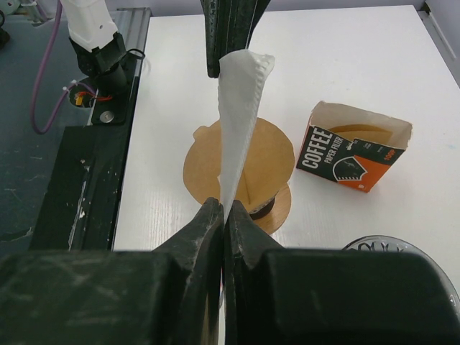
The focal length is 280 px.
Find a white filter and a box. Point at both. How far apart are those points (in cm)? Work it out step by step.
White filter: at (245, 70), depth ≈ 10.1 cm
Box: at (352, 145), depth ≈ 40.6 cm
Difference across the image ≈ 17.3 cm
Depth difference = 40.6 - 10.1 = 30.5 cm
Total distance = √(difference across the image² + depth difference²) = √(17.3² + 30.5²) = 35.1 cm
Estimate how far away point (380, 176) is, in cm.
44.1
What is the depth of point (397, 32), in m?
0.691
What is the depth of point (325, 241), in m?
0.456
